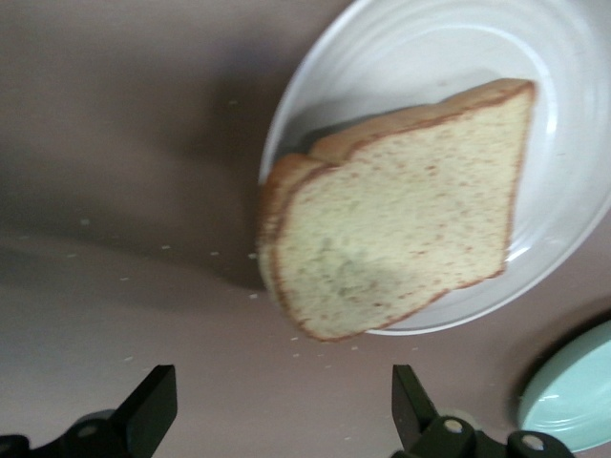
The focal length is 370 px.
Scanning this image left to right, as in English, would you reach the tan bread slice at (x=410, y=209) before or after the centre?
After

If I nudge the tan bread slice at (x=410, y=209) horizontally to decrease its separation from the gripper, does it move left or right?
Left

